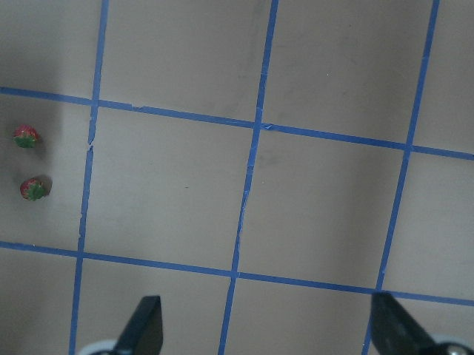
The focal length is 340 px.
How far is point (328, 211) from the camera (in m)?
0.54
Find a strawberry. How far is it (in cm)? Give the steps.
Pixel: (25, 136)
Endpoints: (20, 145), (31, 127)
Span in the image = √((31 − 20)² + (145 − 127)²) = 21 px
True span ≈ 3.2 cm
Distance = focal length × true span ÷ span in the image = 340 × 3.2 ÷ 21 = 51.8 cm
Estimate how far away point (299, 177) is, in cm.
53.5
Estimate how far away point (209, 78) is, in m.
0.51
